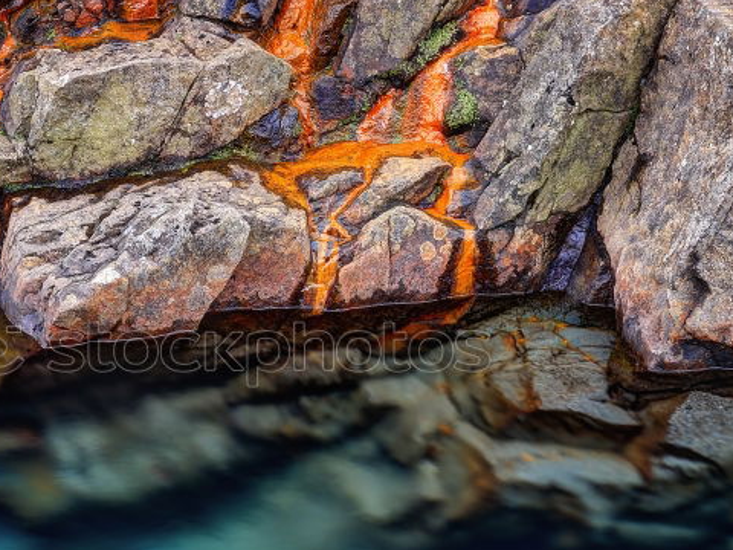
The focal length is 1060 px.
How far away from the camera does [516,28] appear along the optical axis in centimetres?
795

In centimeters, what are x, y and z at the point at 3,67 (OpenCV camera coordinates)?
(-276, -158, 796)

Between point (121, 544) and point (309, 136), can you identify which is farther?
point (309, 136)

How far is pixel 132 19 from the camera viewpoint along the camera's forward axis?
8232 millimetres

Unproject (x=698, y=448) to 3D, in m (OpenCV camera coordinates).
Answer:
(1.89, 1.01, 6.34)

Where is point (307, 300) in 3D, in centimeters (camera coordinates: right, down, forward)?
(-40, 17, 708)

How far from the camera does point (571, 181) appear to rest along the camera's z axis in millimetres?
7344

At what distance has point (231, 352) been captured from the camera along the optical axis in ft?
22.3

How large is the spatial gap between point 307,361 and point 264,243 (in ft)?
2.68

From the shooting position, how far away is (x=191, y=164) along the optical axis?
742cm

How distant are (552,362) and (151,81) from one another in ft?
10.9

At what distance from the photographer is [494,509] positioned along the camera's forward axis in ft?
19.4

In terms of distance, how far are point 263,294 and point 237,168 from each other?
100 centimetres

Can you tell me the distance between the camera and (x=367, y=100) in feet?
25.8

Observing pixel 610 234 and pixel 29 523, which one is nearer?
pixel 29 523

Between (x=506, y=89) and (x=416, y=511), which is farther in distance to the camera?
(x=506, y=89)

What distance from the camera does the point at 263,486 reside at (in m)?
5.96

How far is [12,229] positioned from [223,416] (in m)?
1.99

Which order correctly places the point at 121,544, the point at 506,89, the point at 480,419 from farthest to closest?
1. the point at 506,89
2. the point at 480,419
3. the point at 121,544

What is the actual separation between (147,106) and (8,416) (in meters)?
2.40

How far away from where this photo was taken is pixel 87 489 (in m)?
5.82

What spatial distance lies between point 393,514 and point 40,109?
3730 mm

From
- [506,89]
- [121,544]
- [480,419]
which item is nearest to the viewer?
[121,544]
